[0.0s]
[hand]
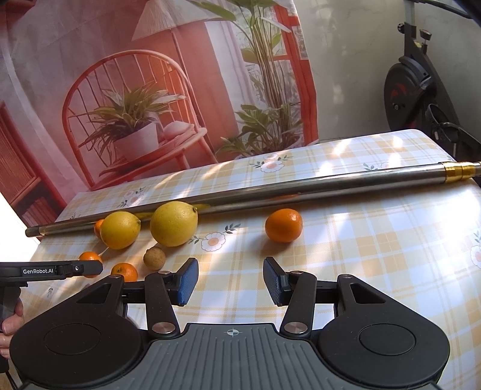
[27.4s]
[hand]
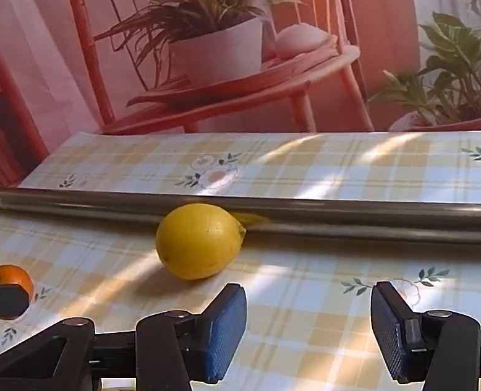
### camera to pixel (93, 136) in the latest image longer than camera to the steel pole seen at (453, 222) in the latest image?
yes

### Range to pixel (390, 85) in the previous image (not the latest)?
0.810 metres

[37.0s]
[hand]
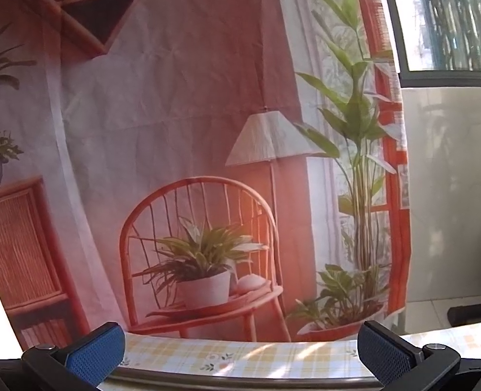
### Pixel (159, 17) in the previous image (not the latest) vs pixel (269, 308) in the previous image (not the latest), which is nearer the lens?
pixel (269, 308) in the previous image (not the latest)

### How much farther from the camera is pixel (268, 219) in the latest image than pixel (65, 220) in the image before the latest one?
0.449 metres

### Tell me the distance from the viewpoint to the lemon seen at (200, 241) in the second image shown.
0.317 metres

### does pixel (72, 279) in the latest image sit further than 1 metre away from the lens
no

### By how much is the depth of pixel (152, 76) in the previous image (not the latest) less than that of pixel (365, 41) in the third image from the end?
0.116 metres

